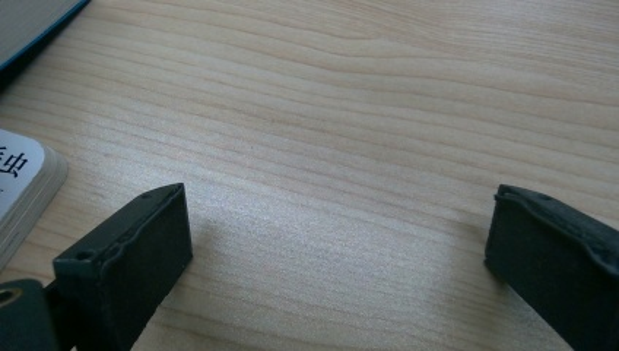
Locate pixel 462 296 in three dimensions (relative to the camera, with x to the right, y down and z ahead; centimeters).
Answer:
(4.4, 3.5, 9.0)

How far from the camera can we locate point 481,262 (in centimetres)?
9.4

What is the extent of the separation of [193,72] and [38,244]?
7.8 centimetres

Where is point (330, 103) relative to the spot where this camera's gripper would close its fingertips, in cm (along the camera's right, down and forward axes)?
(-0.1, -3.3, 0.6)

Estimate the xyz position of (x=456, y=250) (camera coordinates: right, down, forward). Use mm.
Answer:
(44, 23, 95)

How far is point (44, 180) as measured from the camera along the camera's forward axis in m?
0.100

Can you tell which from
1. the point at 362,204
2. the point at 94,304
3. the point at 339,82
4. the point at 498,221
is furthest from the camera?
the point at 339,82

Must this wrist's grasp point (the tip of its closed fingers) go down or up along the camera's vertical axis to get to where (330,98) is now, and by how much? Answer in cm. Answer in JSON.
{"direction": "up", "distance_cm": 3.5}

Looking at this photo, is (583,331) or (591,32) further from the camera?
(591,32)

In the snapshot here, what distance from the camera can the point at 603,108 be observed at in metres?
0.116

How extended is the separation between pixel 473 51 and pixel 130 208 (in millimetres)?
134

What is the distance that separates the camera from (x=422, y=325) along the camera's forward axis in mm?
87

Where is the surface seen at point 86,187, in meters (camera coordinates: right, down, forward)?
(-0.075, 0.004, 0.106)

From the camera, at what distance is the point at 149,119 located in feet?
0.383

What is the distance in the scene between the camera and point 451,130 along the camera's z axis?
4.44 inches

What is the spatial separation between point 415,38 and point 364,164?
0.064 metres

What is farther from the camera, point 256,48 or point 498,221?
point 256,48

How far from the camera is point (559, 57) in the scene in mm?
126

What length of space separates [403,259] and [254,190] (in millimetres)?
51

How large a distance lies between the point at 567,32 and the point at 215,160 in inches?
5.99

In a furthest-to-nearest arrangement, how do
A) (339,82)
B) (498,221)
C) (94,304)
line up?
1. (339,82)
2. (498,221)
3. (94,304)

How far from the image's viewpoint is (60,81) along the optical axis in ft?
0.411

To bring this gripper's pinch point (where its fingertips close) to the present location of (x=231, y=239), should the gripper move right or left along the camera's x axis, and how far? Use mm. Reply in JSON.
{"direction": "left", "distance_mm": 33}

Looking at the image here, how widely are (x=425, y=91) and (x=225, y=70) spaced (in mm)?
78

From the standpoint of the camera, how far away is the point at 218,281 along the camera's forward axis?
3.65 inches

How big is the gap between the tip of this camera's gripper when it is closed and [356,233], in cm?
1.9
